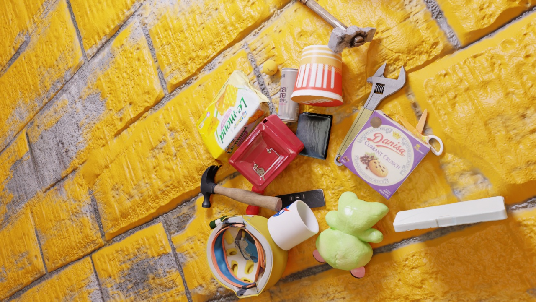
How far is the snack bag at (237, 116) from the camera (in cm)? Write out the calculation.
Edges: (259, 90), (207, 149)
Physical span ≈ 21.8 cm
Span in the image = √((259 - 207)² + (149 - 90)²) = 79 px
Focal length ≈ 380 px
Distance = focal length · physical span / span in the image = 380 · 21.8 / 79 = 104.9 cm
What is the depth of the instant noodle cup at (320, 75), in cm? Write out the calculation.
Edges: (317, 44), (316, 106)
Physical span ≈ 14.7 cm
Span in the image = √((317 - 316)² + (106 - 44)²) = 62 px
Distance = focal length · physical span / span in the image = 380 · 14.7 / 62 = 90.1 cm
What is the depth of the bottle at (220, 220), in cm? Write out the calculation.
Edges: (211, 228), (235, 215)
Physical span ≈ 8.0 cm
Span in the image = √((235 - 211)² + (228 - 215)²) = 27 px
Distance = focal length · physical span / span in the image = 380 · 8.0 / 27 = 112.6 cm
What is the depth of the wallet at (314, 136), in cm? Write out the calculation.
Edges: (316, 113), (309, 156)
Physical span ≈ 11.2 cm
Span in the image = √((316 - 309)² + (156 - 113)²) = 44 px
Distance = focal length · physical span / span in the image = 380 · 11.2 / 44 = 96.7 cm
